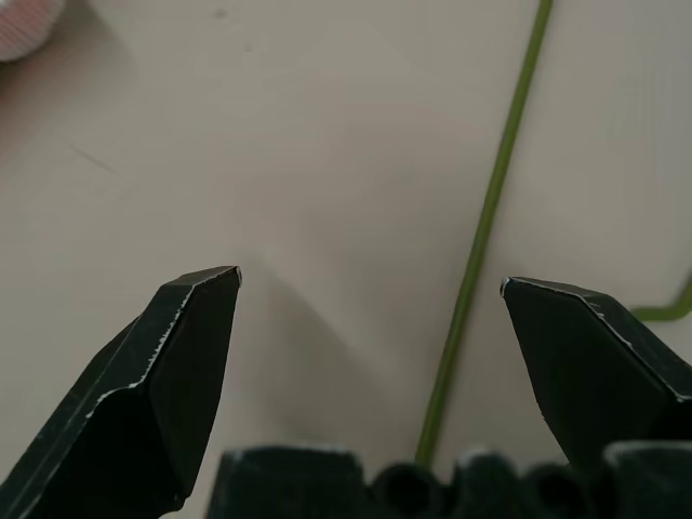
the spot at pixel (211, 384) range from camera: 77 mm.
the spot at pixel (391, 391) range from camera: 123 mm.
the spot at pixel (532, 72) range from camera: 162 mm.
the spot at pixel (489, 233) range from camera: 140 mm.
